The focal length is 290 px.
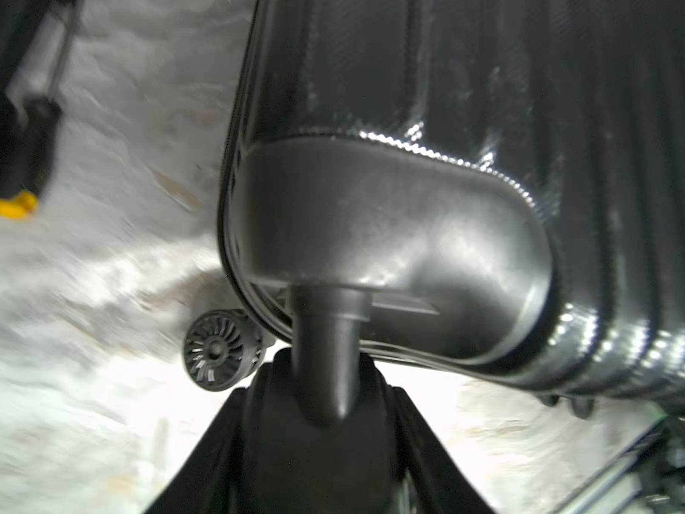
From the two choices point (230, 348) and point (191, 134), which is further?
point (191, 134)

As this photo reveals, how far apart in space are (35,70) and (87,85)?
1.35 inches

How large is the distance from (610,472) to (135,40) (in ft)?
2.284

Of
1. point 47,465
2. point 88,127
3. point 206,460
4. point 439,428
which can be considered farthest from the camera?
point 439,428

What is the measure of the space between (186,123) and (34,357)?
206mm

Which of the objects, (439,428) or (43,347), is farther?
(439,428)

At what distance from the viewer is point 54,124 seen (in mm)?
204

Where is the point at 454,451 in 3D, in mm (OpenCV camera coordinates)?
(115, 190, 316)

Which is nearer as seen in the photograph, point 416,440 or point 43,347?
point 416,440

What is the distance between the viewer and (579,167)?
0.275ft

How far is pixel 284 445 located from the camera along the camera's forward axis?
0.065m

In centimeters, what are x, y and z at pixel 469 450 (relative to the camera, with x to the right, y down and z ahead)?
(13.4, 19.3, 32.3)

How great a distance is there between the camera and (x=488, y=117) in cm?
7.3

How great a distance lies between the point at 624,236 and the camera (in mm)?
86

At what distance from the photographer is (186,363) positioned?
7.99 inches

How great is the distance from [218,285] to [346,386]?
20.7 cm

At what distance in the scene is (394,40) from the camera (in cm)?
6.9

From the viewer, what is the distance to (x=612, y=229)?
0.085 meters

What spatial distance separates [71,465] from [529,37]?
337mm

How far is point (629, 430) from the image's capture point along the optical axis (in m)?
0.420

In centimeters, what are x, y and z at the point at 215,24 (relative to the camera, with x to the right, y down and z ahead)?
(-12.5, -21.4, 26.8)

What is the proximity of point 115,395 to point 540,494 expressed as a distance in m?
0.448

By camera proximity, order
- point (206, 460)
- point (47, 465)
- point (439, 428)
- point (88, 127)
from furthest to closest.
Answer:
point (439, 428), point (88, 127), point (47, 465), point (206, 460)
